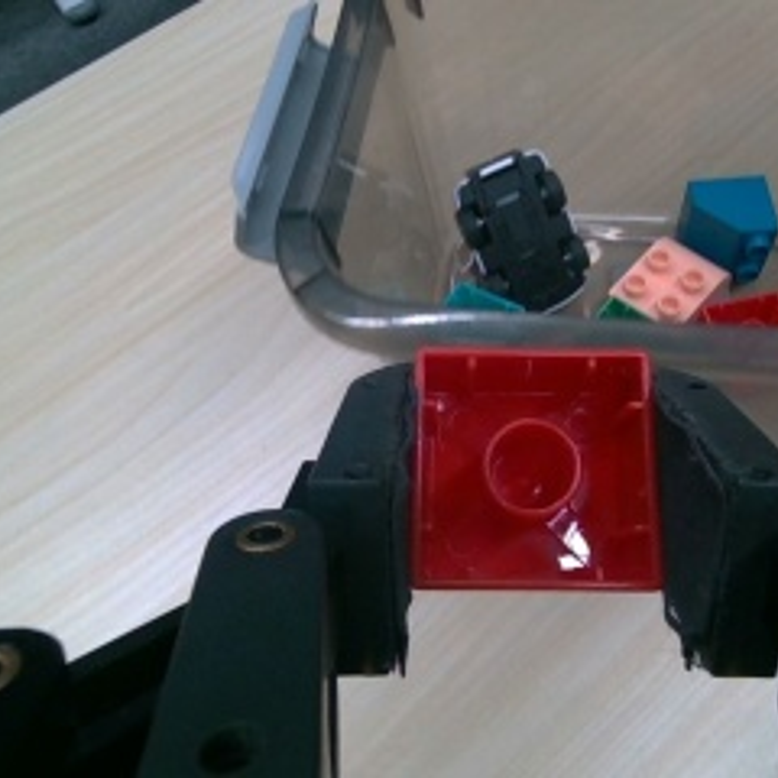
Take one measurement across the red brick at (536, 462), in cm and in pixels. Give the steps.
Actual span ~ 3.5 cm
Edge pixels: (536, 354), (536, 588)
Span in the image = 588 - 354 = 234 px
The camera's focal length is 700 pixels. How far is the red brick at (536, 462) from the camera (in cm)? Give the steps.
Depth = focal length * actual span / span in the image = 700 * 3.5 / 234 = 10.5 cm
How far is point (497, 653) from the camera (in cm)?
24.8
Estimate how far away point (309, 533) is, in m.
0.074
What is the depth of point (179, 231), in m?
0.350
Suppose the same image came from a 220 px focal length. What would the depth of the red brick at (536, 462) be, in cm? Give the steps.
Depth = focal length * actual span / span in the image = 220 * 3.5 / 234 = 3.3 cm
